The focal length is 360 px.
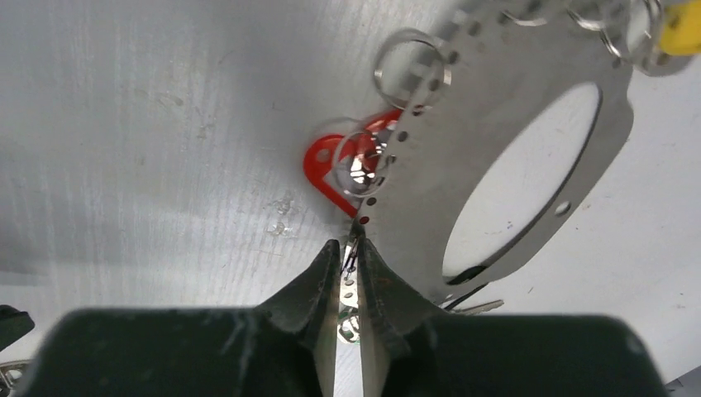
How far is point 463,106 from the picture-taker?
126 millimetres

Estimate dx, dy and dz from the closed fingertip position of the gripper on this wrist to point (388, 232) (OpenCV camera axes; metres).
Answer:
(0.018, -0.004, 0.010)

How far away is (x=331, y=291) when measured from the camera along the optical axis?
91 mm

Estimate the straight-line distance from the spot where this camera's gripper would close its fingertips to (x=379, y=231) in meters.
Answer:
0.016

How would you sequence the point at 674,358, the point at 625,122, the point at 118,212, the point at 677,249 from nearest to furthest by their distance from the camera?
the point at 118,212 < the point at 625,122 < the point at 677,249 < the point at 674,358

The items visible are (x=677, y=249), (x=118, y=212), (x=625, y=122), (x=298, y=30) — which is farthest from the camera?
(x=677, y=249)

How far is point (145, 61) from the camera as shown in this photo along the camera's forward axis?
9.9 cm

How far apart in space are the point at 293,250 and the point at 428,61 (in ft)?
0.310

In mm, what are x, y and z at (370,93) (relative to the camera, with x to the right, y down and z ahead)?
(6, -36, 118)

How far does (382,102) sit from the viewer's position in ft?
0.396

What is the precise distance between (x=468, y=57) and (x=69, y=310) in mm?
191

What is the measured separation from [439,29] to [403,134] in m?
0.036

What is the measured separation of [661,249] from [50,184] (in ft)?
1.052

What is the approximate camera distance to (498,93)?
12.6cm

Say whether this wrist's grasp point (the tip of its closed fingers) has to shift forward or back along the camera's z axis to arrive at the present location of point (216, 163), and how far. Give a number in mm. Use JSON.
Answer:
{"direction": "back", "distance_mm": 26}

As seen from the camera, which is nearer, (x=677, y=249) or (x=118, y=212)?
(x=118, y=212)

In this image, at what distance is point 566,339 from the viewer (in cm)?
3.1

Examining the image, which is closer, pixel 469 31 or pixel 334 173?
pixel 469 31

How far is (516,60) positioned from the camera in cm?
11.9

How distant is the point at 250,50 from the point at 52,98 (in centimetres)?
5.7

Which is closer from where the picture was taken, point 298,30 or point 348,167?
point 298,30

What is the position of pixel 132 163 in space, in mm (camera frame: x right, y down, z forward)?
(-72, -13, 117)

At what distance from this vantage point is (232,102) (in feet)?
0.364

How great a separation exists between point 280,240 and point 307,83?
70mm

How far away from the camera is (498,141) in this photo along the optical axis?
14.1cm

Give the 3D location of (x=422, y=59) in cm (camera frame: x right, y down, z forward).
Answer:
(2.3, -4.5, 11.4)

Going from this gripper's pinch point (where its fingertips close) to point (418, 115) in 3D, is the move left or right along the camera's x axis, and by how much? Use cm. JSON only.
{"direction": "right", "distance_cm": 2.5}
